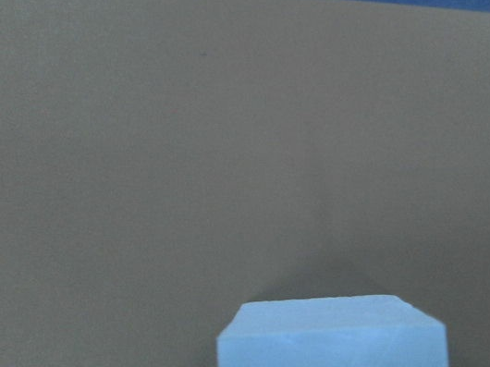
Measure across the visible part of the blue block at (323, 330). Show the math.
Actual size ≈ 6.1 cm
Endpoints: (223, 330), (446, 330)
Apparent size = 446 − 223 = 223 px
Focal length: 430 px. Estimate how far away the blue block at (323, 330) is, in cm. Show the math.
Distance from the camera = focal length × actual size / apparent size = 430 × 6.1 / 223 = 11.8 cm
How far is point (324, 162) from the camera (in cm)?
18.6
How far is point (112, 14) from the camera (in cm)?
19.9
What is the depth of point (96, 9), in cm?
19.9
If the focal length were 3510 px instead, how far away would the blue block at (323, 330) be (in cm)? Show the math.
Distance from the camera = focal length × actual size / apparent size = 3510 × 6.1 / 223 = 96.0 cm
